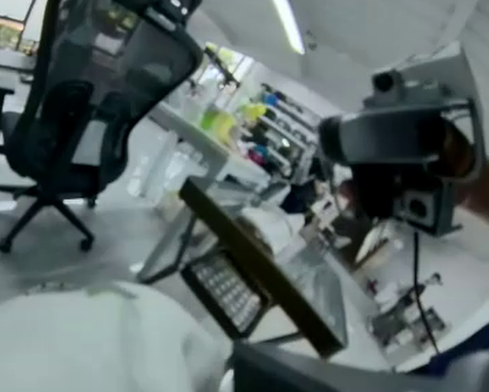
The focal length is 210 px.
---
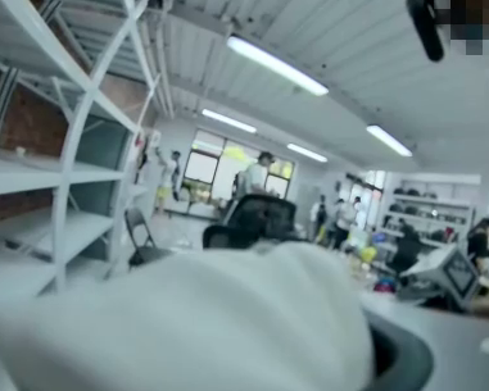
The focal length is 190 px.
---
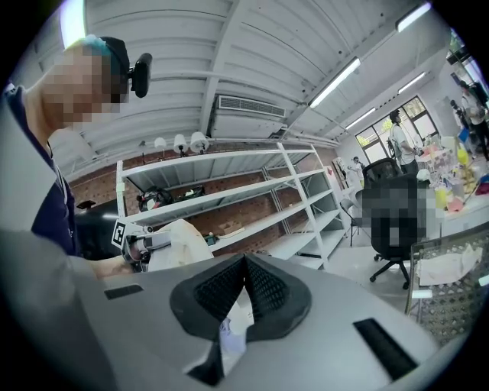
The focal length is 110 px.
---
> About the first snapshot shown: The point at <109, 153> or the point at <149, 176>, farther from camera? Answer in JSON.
{"value": "point at <149, 176>"}
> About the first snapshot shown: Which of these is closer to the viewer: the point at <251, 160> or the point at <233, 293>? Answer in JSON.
{"value": "point at <233, 293>"}
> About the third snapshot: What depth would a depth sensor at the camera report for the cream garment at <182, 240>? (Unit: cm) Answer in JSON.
{"value_cm": 18.9}
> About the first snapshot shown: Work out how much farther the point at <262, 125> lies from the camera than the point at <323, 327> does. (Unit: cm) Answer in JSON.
{"value_cm": 387.2}
